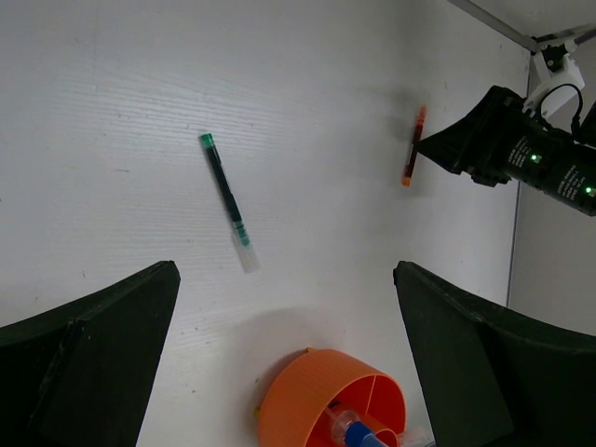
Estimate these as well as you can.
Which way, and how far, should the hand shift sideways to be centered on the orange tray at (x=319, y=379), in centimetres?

Right: 2.5 cm

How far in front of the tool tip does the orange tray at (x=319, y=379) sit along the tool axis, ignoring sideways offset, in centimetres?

About 2.7 cm

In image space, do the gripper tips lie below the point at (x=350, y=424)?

No

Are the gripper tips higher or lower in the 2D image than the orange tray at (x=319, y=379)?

Higher

